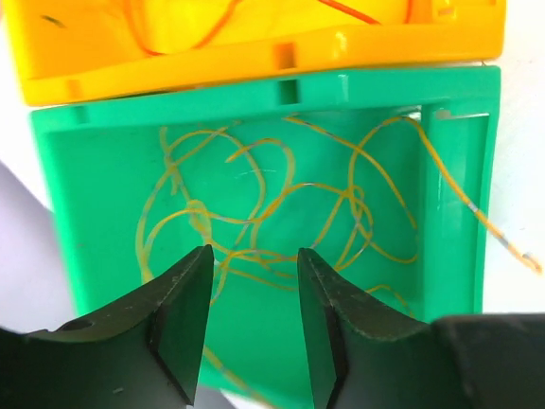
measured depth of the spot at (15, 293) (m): 0.261
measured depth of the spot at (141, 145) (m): 0.200
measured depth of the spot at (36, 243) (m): 0.297
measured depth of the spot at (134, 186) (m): 0.198
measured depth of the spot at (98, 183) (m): 0.178
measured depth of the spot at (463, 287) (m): 0.137
